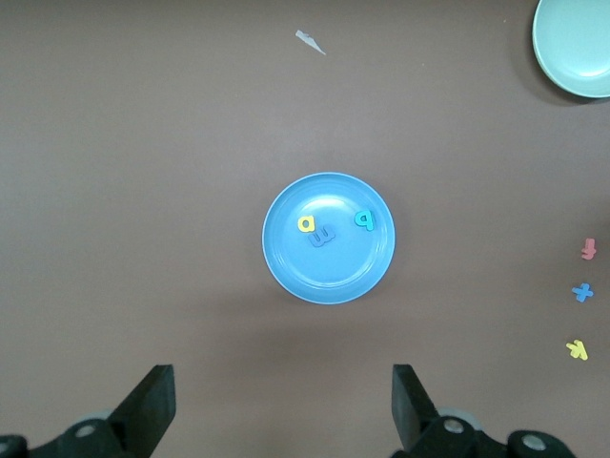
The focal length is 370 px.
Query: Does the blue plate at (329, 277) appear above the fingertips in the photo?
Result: yes
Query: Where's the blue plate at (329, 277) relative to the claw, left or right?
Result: right
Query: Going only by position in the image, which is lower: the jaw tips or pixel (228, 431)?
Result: pixel (228, 431)
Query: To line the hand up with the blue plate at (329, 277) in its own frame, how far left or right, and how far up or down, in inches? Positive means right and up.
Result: [1.7, -1.6]
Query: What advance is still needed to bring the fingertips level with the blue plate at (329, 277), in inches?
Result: 16.0
